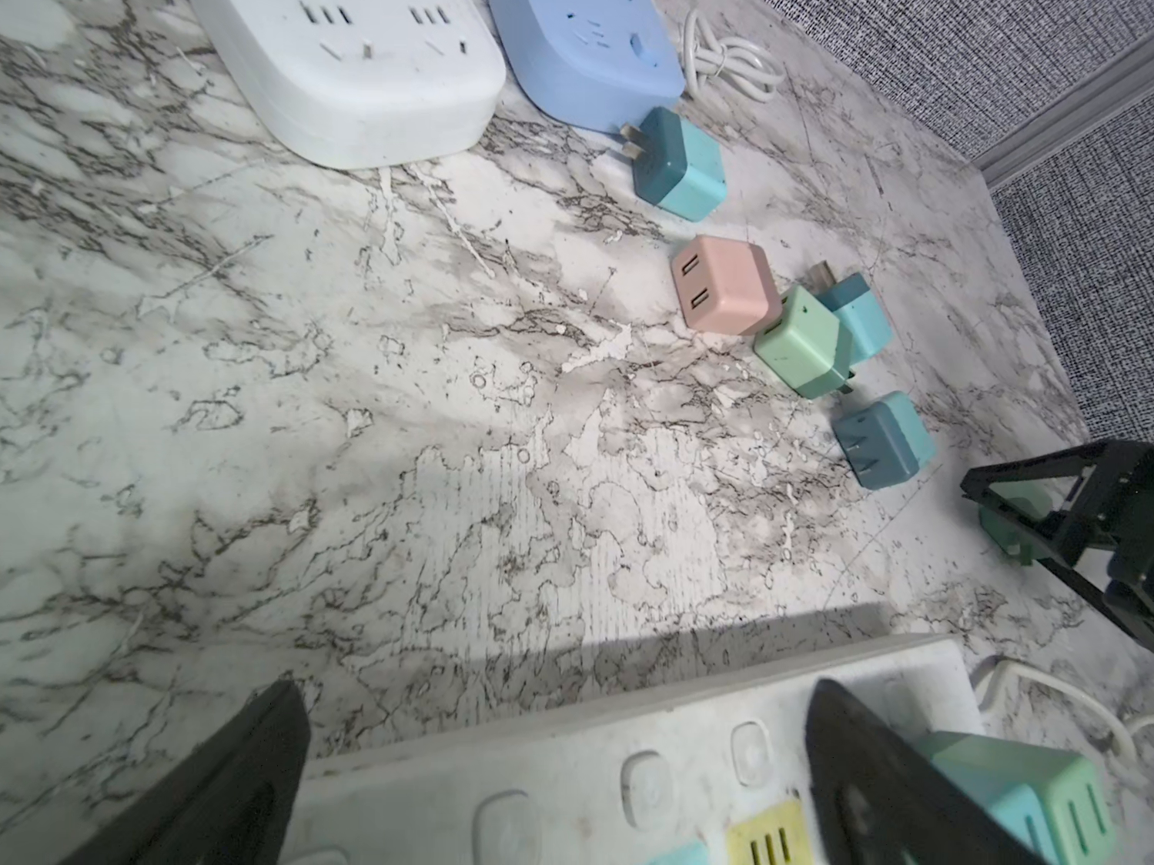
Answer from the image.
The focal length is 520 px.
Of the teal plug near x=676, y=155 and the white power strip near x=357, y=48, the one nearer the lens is the white power strip.
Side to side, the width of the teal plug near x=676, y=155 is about 4.9 cm.
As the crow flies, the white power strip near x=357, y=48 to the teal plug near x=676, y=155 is 15.6 cm.
